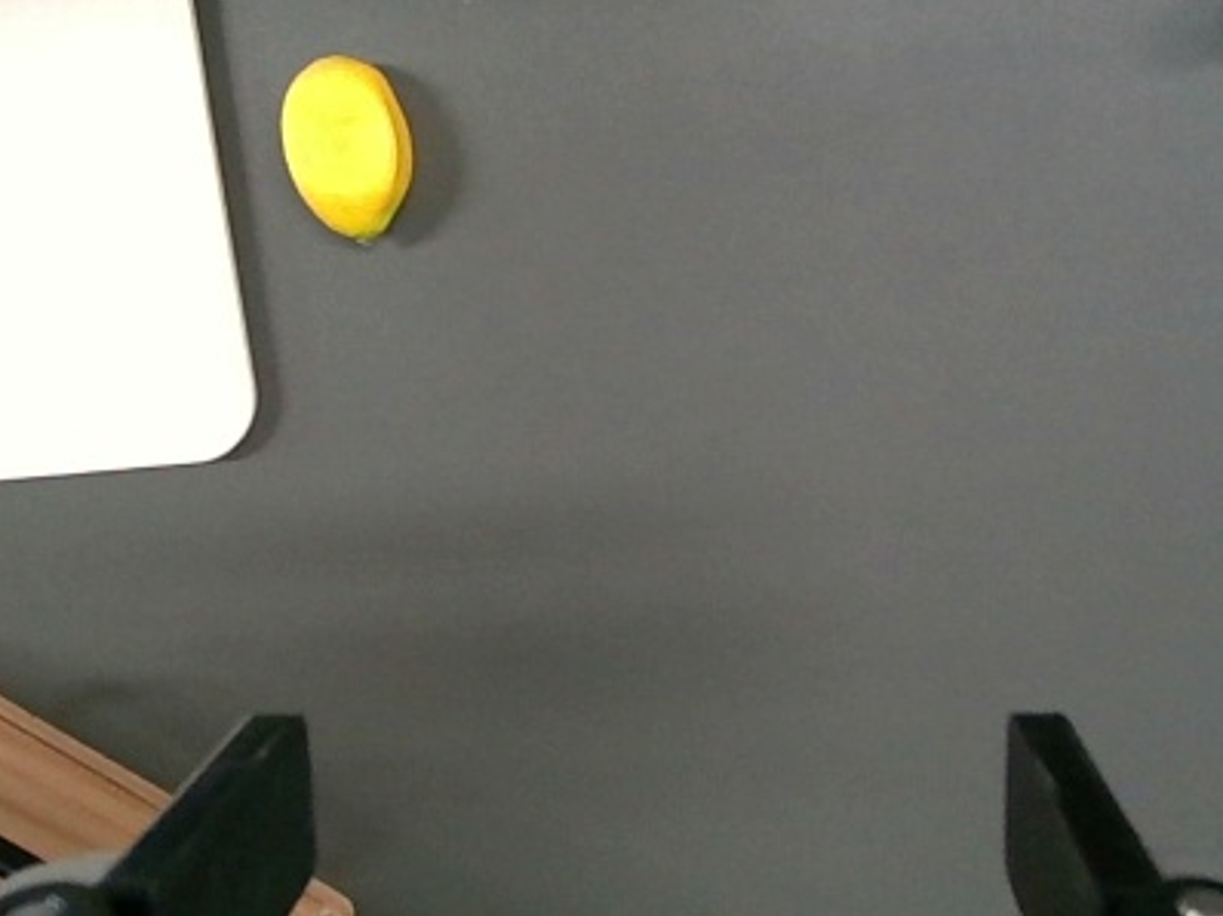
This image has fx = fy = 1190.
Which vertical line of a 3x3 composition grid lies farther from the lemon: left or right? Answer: right
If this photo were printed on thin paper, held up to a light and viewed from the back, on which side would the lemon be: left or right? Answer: right
